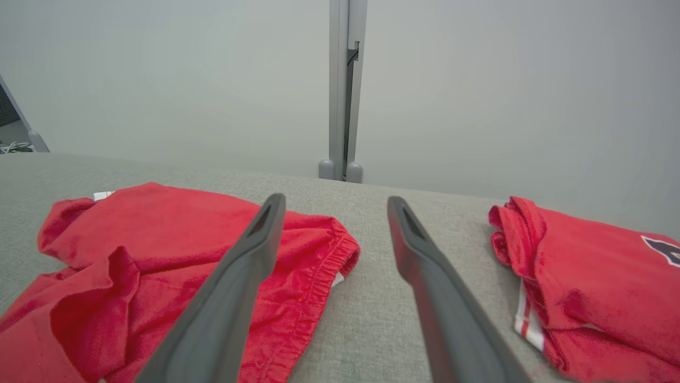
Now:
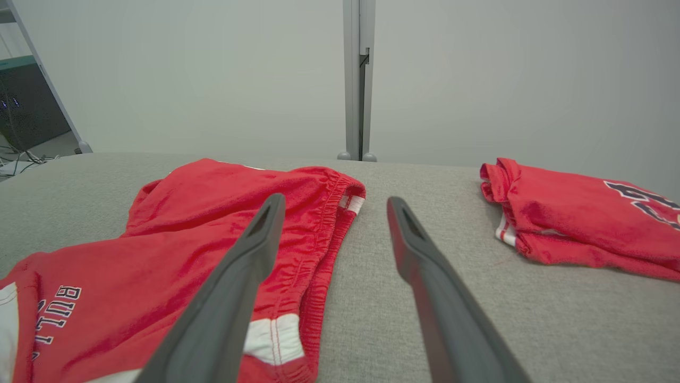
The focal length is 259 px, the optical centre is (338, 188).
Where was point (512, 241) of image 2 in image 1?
[539, 343]
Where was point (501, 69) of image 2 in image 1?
[510, 76]
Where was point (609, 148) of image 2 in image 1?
[619, 171]
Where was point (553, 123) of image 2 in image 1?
[562, 140]
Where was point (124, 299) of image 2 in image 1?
out of view
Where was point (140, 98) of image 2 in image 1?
[93, 85]
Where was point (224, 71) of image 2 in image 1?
[188, 58]
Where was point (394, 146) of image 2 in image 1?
[383, 156]
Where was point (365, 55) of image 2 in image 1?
[354, 50]
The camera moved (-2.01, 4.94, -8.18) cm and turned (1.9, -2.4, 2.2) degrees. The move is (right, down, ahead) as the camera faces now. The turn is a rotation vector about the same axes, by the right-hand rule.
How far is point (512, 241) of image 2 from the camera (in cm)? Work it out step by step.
Same point in image 1: (539, 343)
Lens distortion: too large to triangulate
Depth ≈ 23.0 cm
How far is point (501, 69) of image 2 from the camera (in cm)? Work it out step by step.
Same point in image 1: (510, 76)
Lens distortion: small
Corrected for the turn = (510, 76) rotated by (-1.9, 2.4, -2.2) degrees = (519, 76)
Parallax in x = 519 - 501 = 18 px
Pixels from centre = 519 - 338 = 181 px
Depth = (focal length · move right - pixels from centre · move ahead) / parallax = (259 · (-2.01) - 181 · (-8.18)) / 18 = (-520.59 - (-1480.58)) / 18 = 959.99 / 18 = 53.3 cm
